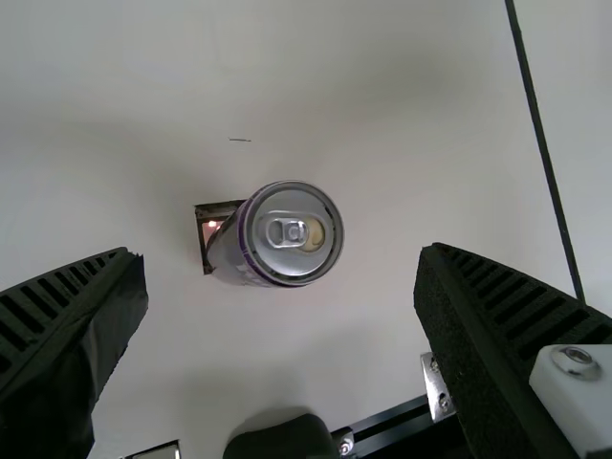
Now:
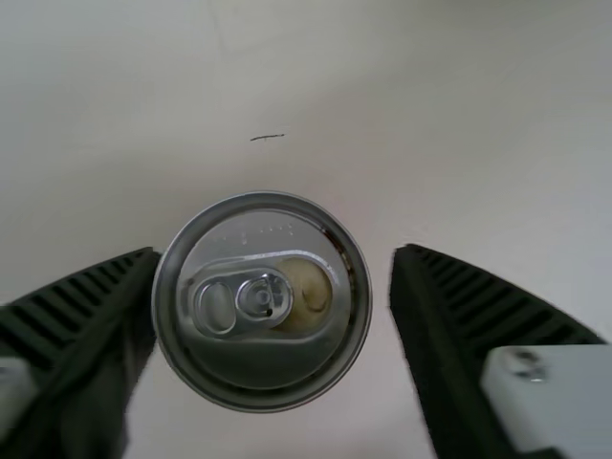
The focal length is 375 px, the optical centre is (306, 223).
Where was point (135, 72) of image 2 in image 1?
[150, 67]
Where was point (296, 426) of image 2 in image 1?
[233, 353]
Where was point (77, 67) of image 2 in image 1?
[101, 48]
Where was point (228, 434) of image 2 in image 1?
[181, 355]
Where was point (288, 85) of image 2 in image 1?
[264, 111]
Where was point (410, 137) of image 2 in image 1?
[339, 168]
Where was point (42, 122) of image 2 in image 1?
[61, 84]
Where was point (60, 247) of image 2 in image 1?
[63, 190]
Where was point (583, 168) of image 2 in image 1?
[435, 212]
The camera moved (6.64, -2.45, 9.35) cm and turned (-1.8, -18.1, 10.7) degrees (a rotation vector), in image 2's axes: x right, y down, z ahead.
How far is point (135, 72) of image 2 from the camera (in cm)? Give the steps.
Match in image 1: (150, 67)
Lens distortion: small
With the camera's turn undone = (150, 67) rotated by (1.8, 18.1, -10.7) degrees = (250, 86)
Shift in x = 250 - 135 = 115 px
Pixels from centre = 250 - 306 = -56 px
Depth = (focal length * move right - pixels from centre * move ahead) / shift = (375 * 6.64 - (-56) * 9.35) / 115 = (2490 - (-523.6)) / 115 = 3013.6 / 115 = 26.2 cm
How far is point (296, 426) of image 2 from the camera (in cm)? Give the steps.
Match in image 1: (233, 353)
Lens distortion: small
With the camera's turn undone = (233, 353) rotated by (1.8, 18.1, -10.7) degrees = (376, 340)
Shift in y = 340 - 426 = -86 px
Pixels from centre = 340 - 223 = 117 px
Depth = (focal length * move down - pixels from centre * move ahead) / shift = (375 * (-2.45) - 117 * 9.35) / (-86) = (-918.75 - 1093.95) / (-86) = -2012.7 / (-86) = 23.4 cm
